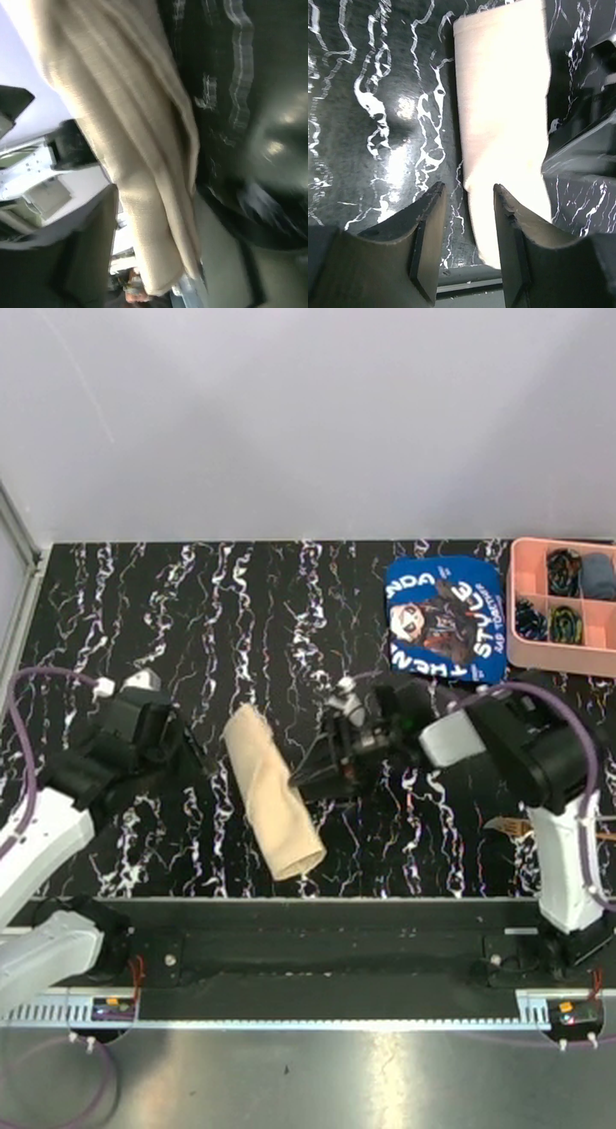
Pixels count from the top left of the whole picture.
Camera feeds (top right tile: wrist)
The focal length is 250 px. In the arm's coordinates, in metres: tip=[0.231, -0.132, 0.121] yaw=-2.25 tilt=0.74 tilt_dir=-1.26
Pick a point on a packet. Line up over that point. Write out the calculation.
Packet: at (502, 96)
Spot straight below the gripper: (421, 147)
Error right in the picture ≈ 0.066 m
Error up in the picture ≈ 0.051 m
Picture right, in the arm's axes = (cos(yaw), sin(yaw)) = (cos(-2.25), sin(-2.25)) = (-0.628, -0.778)
Picture up, in the arm's axes = (-sin(yaw), cos(yaw)) = (0.778, -0.628)
Move = error right · picture right + error up · picture up = 0.066 · (-0.628, -0.778) + 0.051 · (0.778, -0.628) = (-0.002, -0.083) m
Target = tip + move = (0.231, -0.132) + (-0.002, -0.083) = (0.229, -0.215) m
Length of the move = √((-0.002)² + (-0.083)²) = 0.083 m
Lined up to begin with (within 0.02 m)? 0.083 ≥ 0.02, so no
